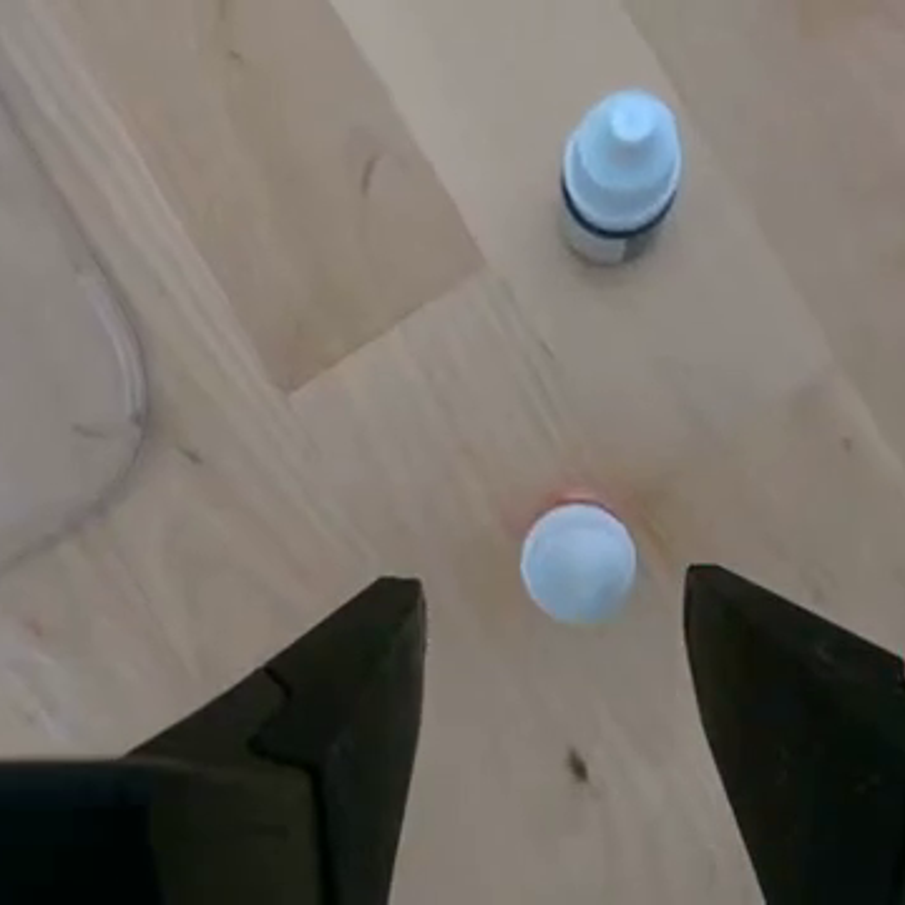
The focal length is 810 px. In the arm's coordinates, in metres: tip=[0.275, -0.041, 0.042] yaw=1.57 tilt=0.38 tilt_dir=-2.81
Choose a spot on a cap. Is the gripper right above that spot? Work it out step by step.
Cap: at (579, 554)
Spot straight below the gripper: (557, 593)
Error right in the image ≈ 0.003 m
Error up in the image ≈ 0.006 m
Image right, in the arm's axes = (cos(yaw), sin(yaw)) = (cos(1.57), sin(1.57)) = (0.001, 1.000)
Image up, in the arm's axes = (-sin(yaw), cos(yaw)) = (-1.000, 0.001)
Move = error right × image right + error up × image up = 0.003 × (0.001, 1.000) + 0.006 × (-1.000, 0.001) = (-0.006, 0.003) m
Goal = tip + move = (0.275, -0.041) + (-0.006, 0.003) = (0.269, -0.038) m
Distance to move = √((-0.006)² + 0.003²) = 0.007 m
Lined up (within 0.02 m)? 0.007 < 0.02, so yes
